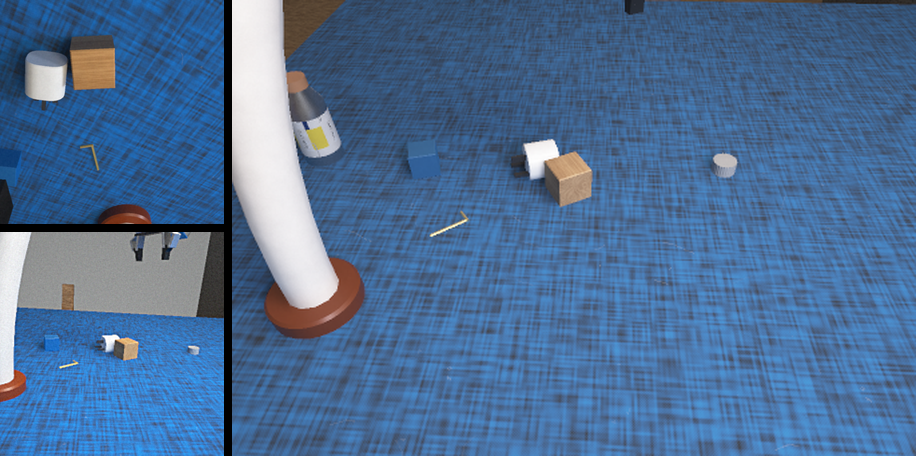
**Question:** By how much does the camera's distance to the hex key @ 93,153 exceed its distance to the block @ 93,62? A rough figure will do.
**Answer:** Around 12 cm

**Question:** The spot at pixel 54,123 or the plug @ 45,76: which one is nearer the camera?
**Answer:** The plug @ 45,76

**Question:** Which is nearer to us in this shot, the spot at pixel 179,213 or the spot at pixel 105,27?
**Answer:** The spot at pixel 105,27

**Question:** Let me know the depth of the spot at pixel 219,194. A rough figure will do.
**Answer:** Around 46 cm

